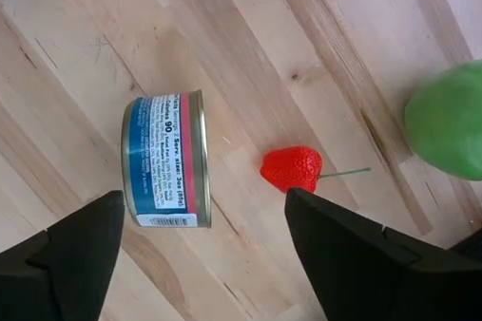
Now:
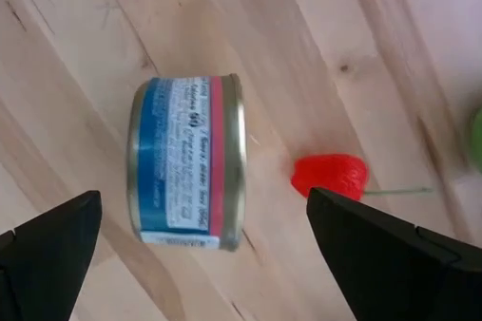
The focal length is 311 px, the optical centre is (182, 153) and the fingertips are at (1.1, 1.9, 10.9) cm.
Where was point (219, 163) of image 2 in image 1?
[188, 156]
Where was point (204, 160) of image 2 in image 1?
[178, 155]
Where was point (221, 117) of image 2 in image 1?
[188, 123]
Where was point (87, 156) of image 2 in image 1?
[91, 165]
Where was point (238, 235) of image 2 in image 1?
[209, 209]
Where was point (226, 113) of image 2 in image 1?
[192, 120]
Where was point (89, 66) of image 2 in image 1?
[88, 91]
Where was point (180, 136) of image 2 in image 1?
[159, 139]
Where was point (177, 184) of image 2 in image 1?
[159, 175]
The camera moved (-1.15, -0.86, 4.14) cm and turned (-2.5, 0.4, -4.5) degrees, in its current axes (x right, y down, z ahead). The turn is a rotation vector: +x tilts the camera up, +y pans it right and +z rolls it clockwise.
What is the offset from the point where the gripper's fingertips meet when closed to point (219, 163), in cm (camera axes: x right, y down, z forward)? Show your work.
In image 1: (188, 156)
Lens distortion: small
Without the rotation = (188, 156) rotated by (2.5, -0.4, 4.5) degrees = (186, 143)
Shift in x = 186 − 219 = -33 px
Pixels from centre = 186 − 182 = 4 px
Depth = (focal length × move right − pixels from centre × move ahead) ÷ shift = (311 × (-1.15) − 4 × 4.14) ÷ (-33) = (-357.65 − 16.56) ÷ (-33) = -374.21 ÷ (-33) = 11.3 cm
Right of the camera = (x − centre x) × depth ÷ focal length = (219 − 182) × 11.3 ÷ 311 = 1.3 cm
Down from the camera = (y − centre y) × depth ÷ focal length = (163 − 153) × 11.3 ÷ 311 = 0.4 cm
Offset = (right, down, depth) − fingertips = (1.3, 0.4, 11.3) − (1.1, 1.9, 10.9) = (0.2, -1.5, 0.4) cm
Between the fingers? maybe
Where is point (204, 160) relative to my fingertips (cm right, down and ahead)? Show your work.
In image 1: (178, 155)
Lens distortion: small
Without the rotation = (178, 155) rotated by (2.5, -0.4, 4.5) degrees = (176, 141)
Shift in x = 176 − 204 = -28 px
Pixels from centre = 176 − 182 = -6 px
Depth = (focal length × move right − pixels from centre × move ahead) ÷ shift = (311 × (-1.15) − (-6) × 4.14) ÷ (-28) = (-357.65 − (-24.84)) ÷ (-28) = -332.81 ÷ (-28) = 11.9 cm
Right of the camera = (x − centre x) × depth ÷ focal length = (204 − 182) × 11.9 ÷ 311 = 0.8 cm
Down from the camera = (y − centre y) × depth ÷ focal length = (160 − 153) × 11.9 ÷ 311 = 0.3 cm
Offset = (right, down, depth) − fingertips = (0.8, 0.3, 11.9) − (1.1, 1.9, 10.9) = (-0.3, -1.6, 1.0) cm
Between the fingers? maybe
